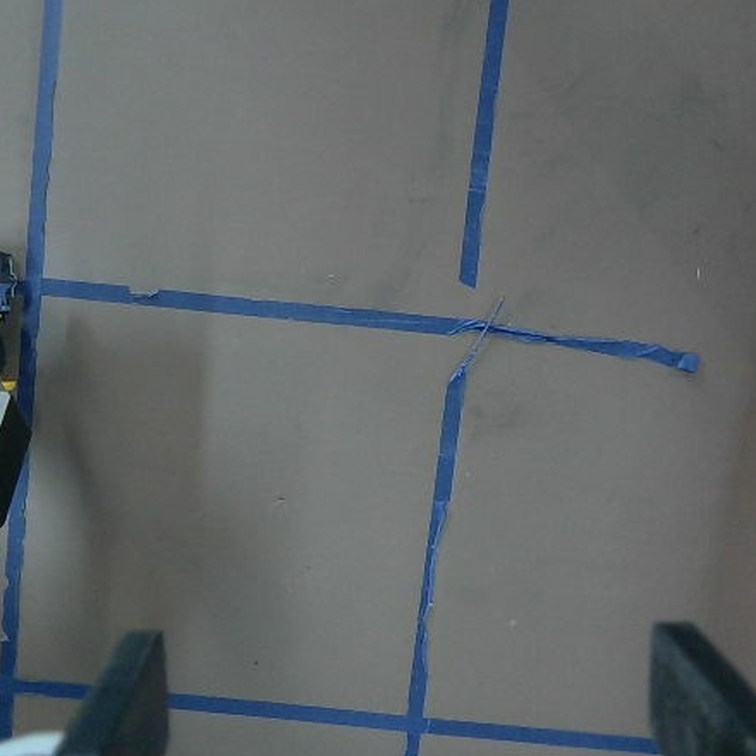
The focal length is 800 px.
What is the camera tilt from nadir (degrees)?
Approximately 8 deg.
